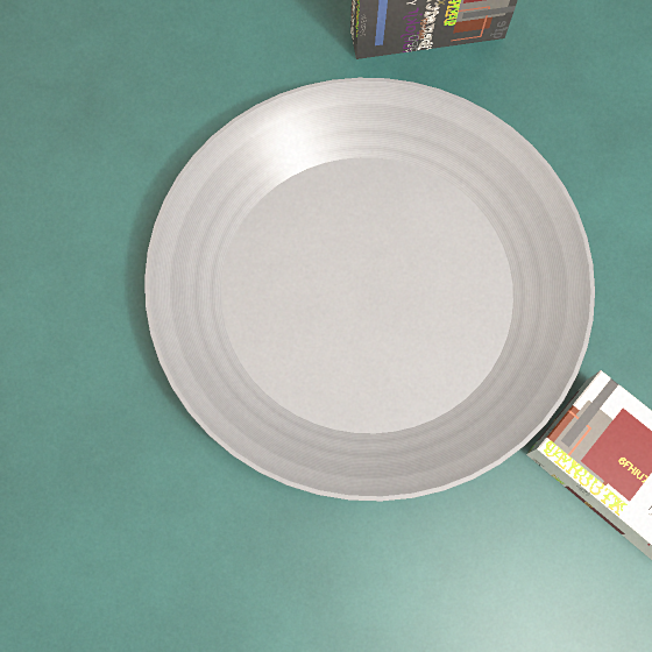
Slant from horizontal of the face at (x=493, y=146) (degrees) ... 38
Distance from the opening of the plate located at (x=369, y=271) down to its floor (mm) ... 24
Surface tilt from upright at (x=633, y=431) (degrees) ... 90
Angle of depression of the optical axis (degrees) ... 73
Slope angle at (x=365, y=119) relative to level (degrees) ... 36
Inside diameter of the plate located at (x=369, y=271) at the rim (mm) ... 217
